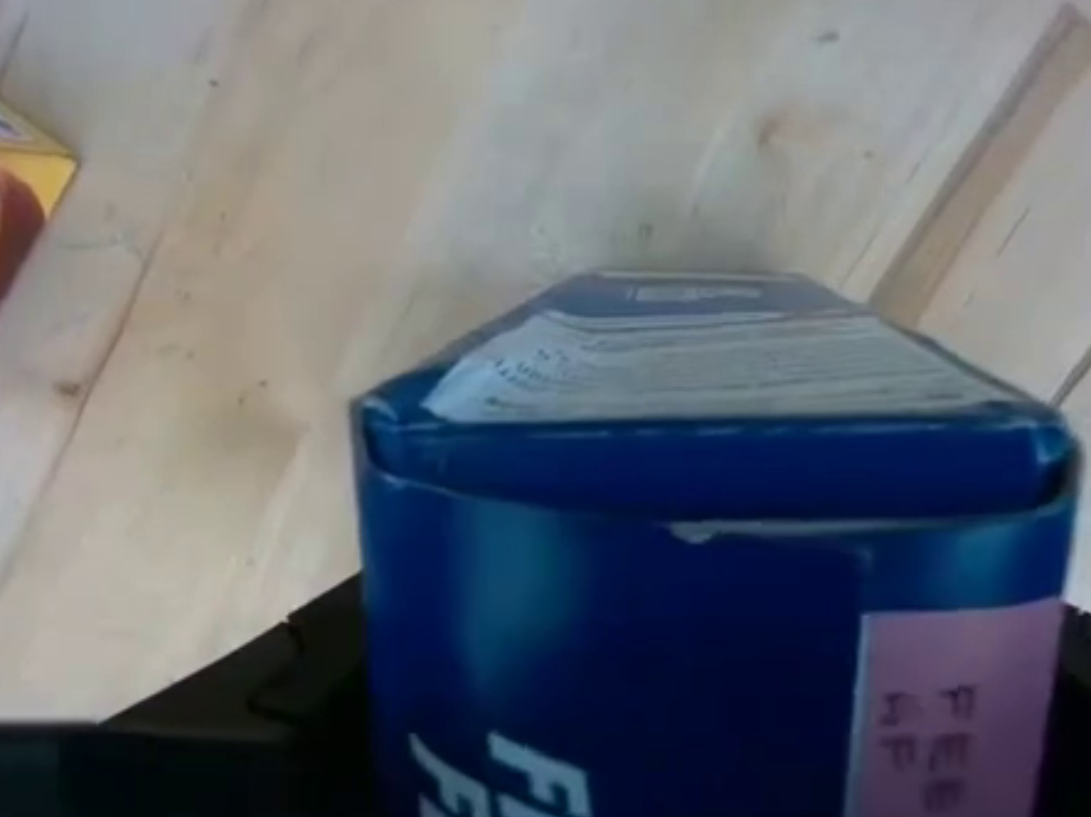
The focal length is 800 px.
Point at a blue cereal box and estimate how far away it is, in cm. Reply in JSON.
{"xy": [715, 552], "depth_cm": 4.9}
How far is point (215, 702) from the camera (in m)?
0.060
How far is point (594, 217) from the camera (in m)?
0.158
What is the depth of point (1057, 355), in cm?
16.1
